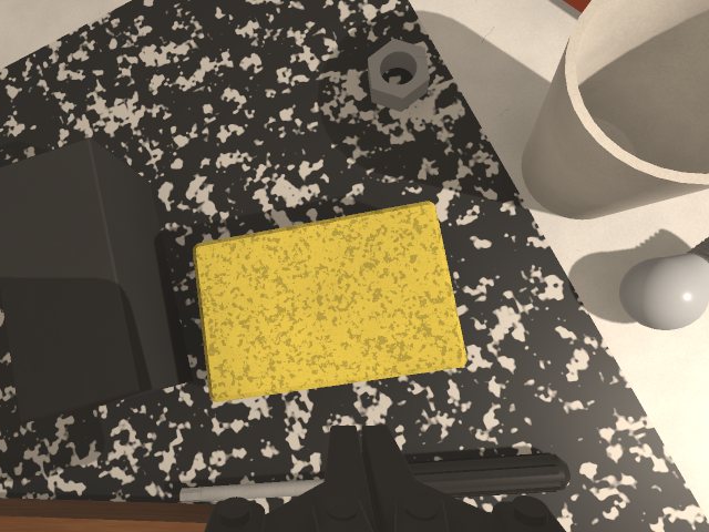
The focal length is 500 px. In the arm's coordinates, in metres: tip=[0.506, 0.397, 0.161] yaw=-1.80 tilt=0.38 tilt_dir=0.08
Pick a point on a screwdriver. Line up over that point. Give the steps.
Screwdriver: pixel (432, 473)
Where the gripper would land: (364, 401)
Error right in the picture ~ 0.026 m
Error up in the picture ~ -0.026 m
Picture right, in the arm's axes = (cos(yaw), sin(yaw)) = (cos(-1.80), sin(-1.80)) = (-0.227, -0.974)
Picture up, in the arm's axes = (-sin(yaw), cos(yaw)) = (0.974, -0.227)
Move = error right * picture right + error up * picture up = 0.026 * (-0.227, -0.974) + (-0.026) * (0.974, -0.227) = (-0.031, -0.019) m
Target = tip + move = (0.506, 0.397) + (-0.031, -0.019) = (0.475, 0.378) m
Length of the move = sqrt((-0.031)**2 + (-0.019)**2) = 0.036 m
Lined up already (within 0.02 m)? 0.036 >= 0.02, so no
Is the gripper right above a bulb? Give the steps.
Bulb: pixel (678, 283)
Where the gripper would land: (364, 401)
Error right in the picture ~ 0.114 m
Error up in the picture ~ 0.045 m
Picture right, in the arm's axes = (cos(yaw), sin(yaw)) = (cos(-1.80), sin(-1.80)) = (-0.227, -0.974)
Picture up, in the arm's axes = (-sin(yaw), cos(yaw)) = (0.974, -0.227)
Move = error right * picture right + error up * picture up = 0.114 * (-0.227, -0.974) + 0.045 * (0.974, -0.227) = (0.018, -0.121) m
Target = tip + move = (0.506, 0.397) + (0.018, -0.121) = (0.524, 0.276) m
Length of the move = sqrt(0.018**2 + (-0.121)**2) = 0.122 m
Lined up (within 0.02 m)? 0.122 >= 0.02, so no
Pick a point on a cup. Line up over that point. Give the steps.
Cup: pixel (650, 105)
Where the gripper would land: (364, 401)
Error right in the picture ~ 0.116 m
Error up in the picture ~ 0.115 m
Picture right, in the arm's axes = (cos(yaw), sin(yaw)) = (cos(-1.80), sin(-1.80)) = (-0.227, -0.974)
Picture up, in the arm's axes = (-sin(yaw), cos(yaw)) = (0.974, -0.227)
Move = error right * picture right + error up * picture up = 0.116 * (-0.227, -0.974) + 0.115 * (0.974, -0.227) = (0.086, -0.139) m
Target = tip + move = (0.506, 0.397) + (0.086, -0.139) = (0.592, 0.258) m
Length of the move = sqrt(0.086**2 + (-0.139)**2) = 0.163 m
Lined up already (within 0.02 m)? 0.163 >= 0.02, so no
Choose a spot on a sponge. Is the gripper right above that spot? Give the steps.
Sponge: pixel (327, 304)
Where the gripper would land: (364, 401)
Error right in the picture ~ -0.012 m
Error up in the picture ~ 0.040 m
Picture right, in the arm's axes = (cos(yaw), sin(yaw)) = (cos(-1.80), sin(-1.80)) = (-0.227, -0.974)
Picture up, in the arm's axes = (-sin(yaw), cos(yaw)) = (0.974, -0.227)
Move = error right * picture right + error up * picture up = -0.012 * (-0.227, -0.974) + 0.040 * (0.974, -0.227) = (0.042, 0.003) m
Target = tip + move = (0.506, 0.397) + (0.042, 0.003) = (0.548, 0.400) m
Length of the move = sqrt(0.042**2 + 0.003**2) = 0.042 m
Lined up (within 0.02 m)? 0.042 >= 0.02, so no
